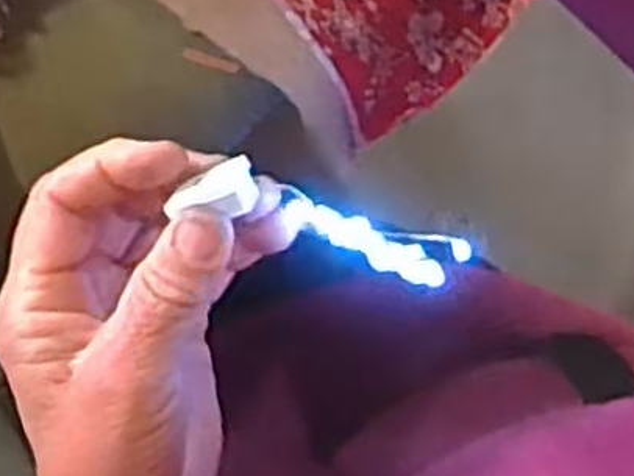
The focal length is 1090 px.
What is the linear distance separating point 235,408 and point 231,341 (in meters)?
0.033

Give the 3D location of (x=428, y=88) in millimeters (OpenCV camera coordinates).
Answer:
(47, -64, 462)

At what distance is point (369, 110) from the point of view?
1.467 ft

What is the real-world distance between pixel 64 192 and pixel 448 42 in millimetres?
184

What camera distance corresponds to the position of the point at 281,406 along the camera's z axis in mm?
540

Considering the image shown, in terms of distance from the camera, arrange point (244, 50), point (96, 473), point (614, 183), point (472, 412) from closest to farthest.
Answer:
point (96, 473) → point (244, 50) → point (472, 412) → point (614, 183)

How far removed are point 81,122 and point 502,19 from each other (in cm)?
18.2

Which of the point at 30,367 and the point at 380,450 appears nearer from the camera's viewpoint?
the point at 30,367

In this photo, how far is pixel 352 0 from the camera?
417mm

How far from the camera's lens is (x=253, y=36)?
0.413 meters

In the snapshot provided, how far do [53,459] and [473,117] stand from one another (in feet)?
3.406

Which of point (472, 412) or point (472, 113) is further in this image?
point (472, 113)

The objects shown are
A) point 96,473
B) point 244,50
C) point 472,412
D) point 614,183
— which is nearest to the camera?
point 96,473

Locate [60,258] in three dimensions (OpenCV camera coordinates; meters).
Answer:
(-0.085, 0.007, 0.360)

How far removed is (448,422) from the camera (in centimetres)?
50.0

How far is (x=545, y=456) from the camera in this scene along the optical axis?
0.369 meters

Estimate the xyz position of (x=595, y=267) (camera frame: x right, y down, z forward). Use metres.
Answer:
(0.334, 0.036, 1.302)

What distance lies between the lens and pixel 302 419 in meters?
0.540

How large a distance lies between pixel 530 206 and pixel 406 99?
904 millimetres

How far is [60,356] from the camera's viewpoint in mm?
351

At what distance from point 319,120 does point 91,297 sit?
0.117m

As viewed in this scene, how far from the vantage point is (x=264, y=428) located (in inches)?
21.27

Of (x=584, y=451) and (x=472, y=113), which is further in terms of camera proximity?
(x=472, y=113)
